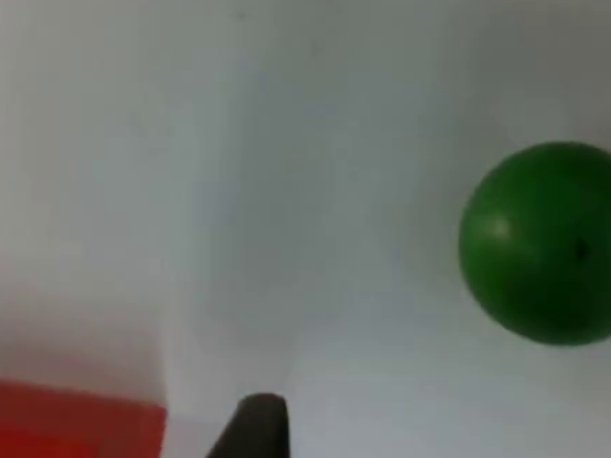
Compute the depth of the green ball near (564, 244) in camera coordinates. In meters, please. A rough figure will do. 0.18
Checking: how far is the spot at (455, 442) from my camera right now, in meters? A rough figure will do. 0.21
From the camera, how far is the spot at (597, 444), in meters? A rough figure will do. 0.20
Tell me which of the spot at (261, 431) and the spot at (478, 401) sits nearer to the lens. spot at (261, 431)
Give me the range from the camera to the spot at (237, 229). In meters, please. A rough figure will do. 0.22
